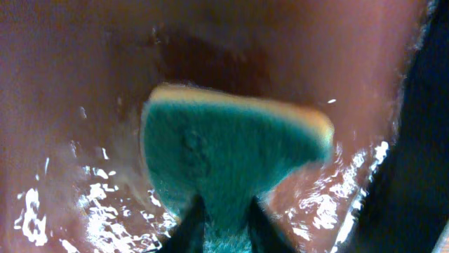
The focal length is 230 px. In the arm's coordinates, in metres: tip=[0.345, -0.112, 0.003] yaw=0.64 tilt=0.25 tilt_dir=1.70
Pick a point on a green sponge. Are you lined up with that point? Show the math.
Green sponge: pixel (231, 147)
Where the gripper would land: (224, 207)
Offset right in the picture: about 0.001 m
Offset up in the picture: about 0.029 m
Picture right, in the arm's axes = (cos(yaw), sin(yaw)) = (cos(0.64), sin(0.64)) = (0.802, 0.597)
Picture up, in the arm's axes = (-sin(yaw), cos(yaw)) = (-0.597, 0.802)
Move = offset right * picture right + offset up * picture up = 0.001 * (0.802, 0.597) + 0.029 * (-0.597, 0.802) = (-0.017, 0.024) m
New position = tip + move = (0.345, -0.112) + (-0.017, 0.024) = (0.328, -0.088) m
Length of the move = sqrt((-0.017)^2 + 0.024^2) = 0.029 m
Lined up (within 0.02 m)? 0.029 >= 0.02, so no
